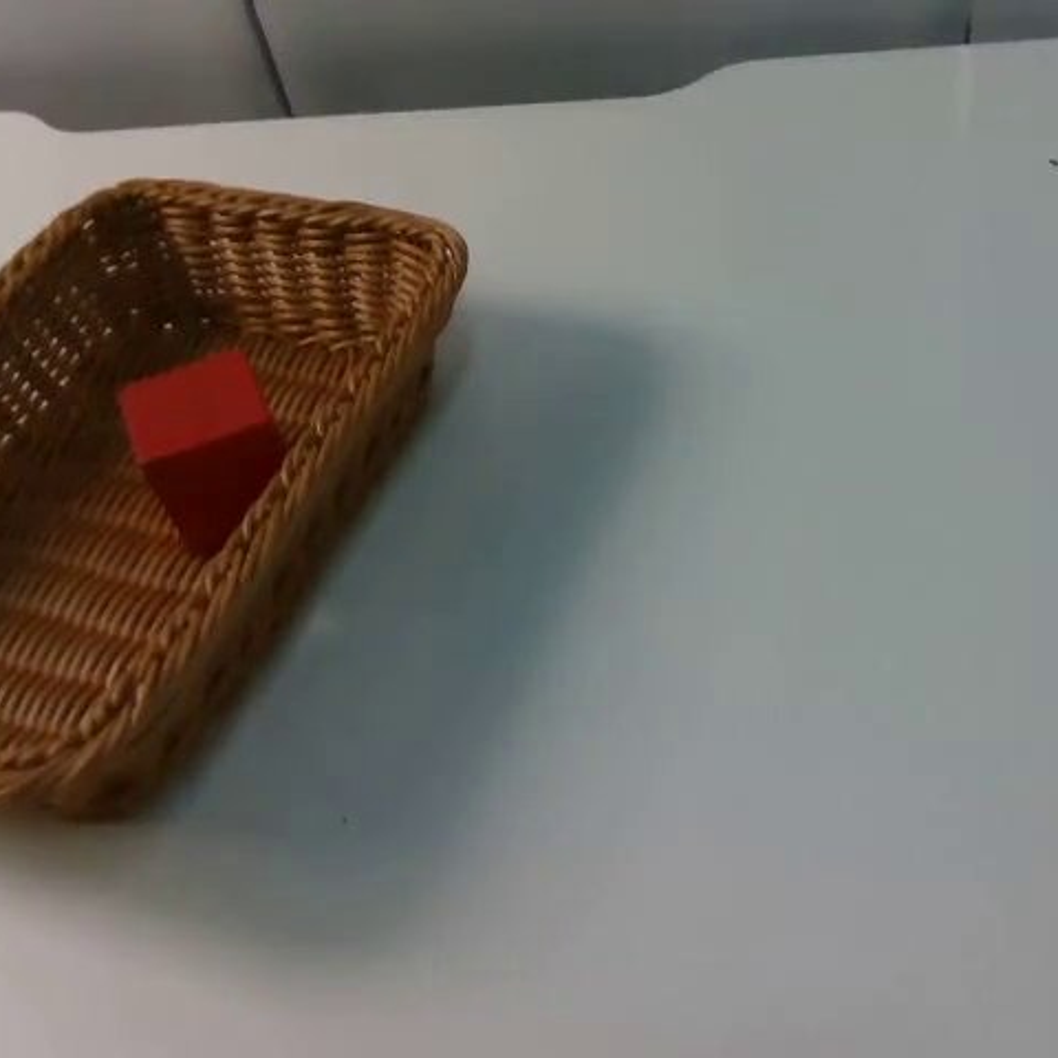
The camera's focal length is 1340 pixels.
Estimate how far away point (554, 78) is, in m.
0.793
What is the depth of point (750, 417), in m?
0.560
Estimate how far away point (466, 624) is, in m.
0.500
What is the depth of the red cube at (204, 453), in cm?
48.2
